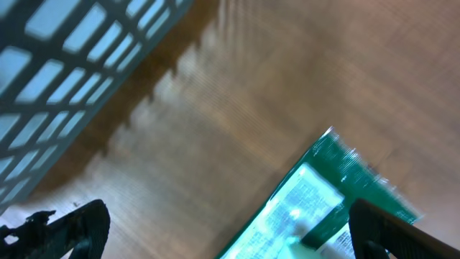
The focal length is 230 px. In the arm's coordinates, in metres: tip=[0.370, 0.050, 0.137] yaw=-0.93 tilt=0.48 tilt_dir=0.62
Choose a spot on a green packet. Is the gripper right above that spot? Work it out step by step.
Green packet: pixel (331, 178)
Where the gripper would land: (228, 165)
Gap right in the picture ≈ 0.105 m
Gap up in the picture ≈ -0.012 m
Picture right, in the arm's axes = (cos(yaw), sin(yaw)) = (cos(-0.93), sin(-0.93)) = (0.598, -0.802)
Picture up, in the arm's axes = (-sin(yaw), cos(yaw)) = (0.802, 0.598)
Move = gap right * picture right + gap up * picture up = 0.105 * (0.598, -0.802) + (-0.012) * (0.802, 0.598) = (0.053, -0.091) m
New position = tip + move = (0.370, 0.050) + (0.053, -0.091) = (0.423, -0.041) m
Length of the move = sqrt(0.053^2 + (-0.091)^2) = 0.105 m
Lined up (within 0.02 m)? 0.105 >= 0.02, so no
